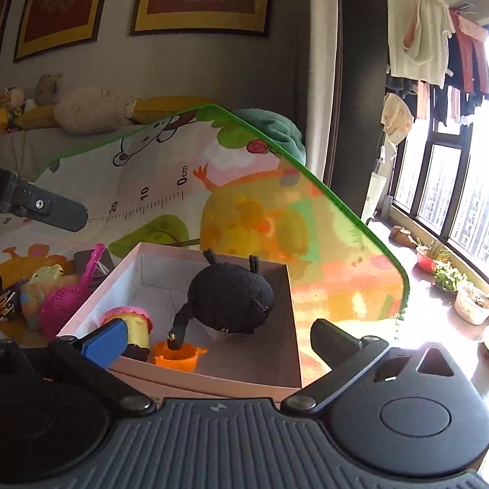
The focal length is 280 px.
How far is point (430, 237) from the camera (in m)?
2.081
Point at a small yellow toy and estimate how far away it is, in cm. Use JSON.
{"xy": [47, 272], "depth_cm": 34.2}
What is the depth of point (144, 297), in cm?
36.3
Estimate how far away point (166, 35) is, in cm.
107.2
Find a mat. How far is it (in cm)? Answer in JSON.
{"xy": [158, 196], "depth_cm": 55.8}
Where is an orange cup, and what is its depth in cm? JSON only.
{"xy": [176, 356], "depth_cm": 23.5}
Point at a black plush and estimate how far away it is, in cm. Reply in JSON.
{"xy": [229, 296], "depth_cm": 26.5}
